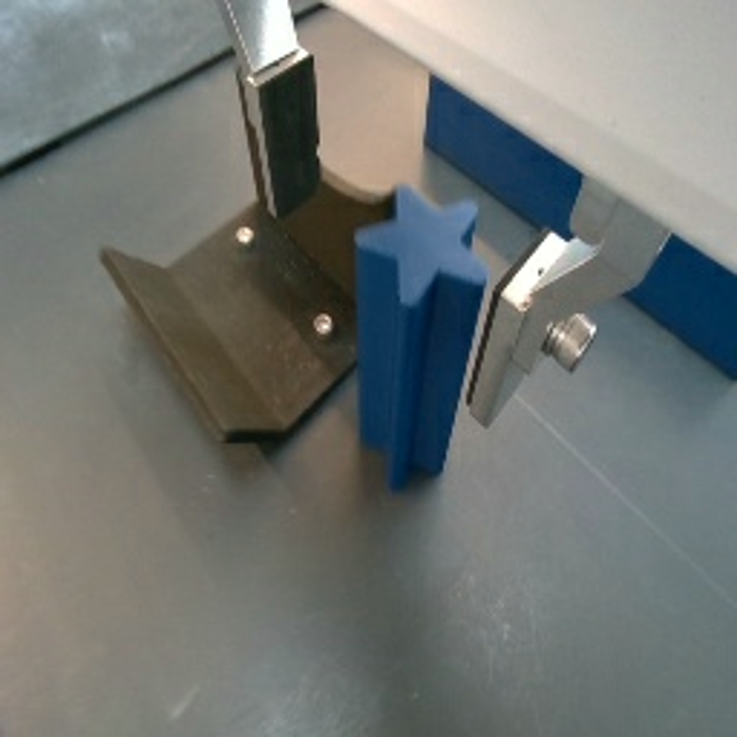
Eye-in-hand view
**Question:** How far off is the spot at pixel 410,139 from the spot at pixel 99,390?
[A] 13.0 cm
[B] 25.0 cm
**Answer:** B

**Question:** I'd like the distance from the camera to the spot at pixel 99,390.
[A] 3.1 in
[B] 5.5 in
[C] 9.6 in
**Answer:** C

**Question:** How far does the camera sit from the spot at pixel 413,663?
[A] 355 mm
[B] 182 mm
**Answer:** B

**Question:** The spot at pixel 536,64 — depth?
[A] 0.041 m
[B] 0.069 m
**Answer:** B

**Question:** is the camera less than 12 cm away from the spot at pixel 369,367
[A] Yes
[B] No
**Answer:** B

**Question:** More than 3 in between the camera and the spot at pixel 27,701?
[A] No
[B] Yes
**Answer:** B

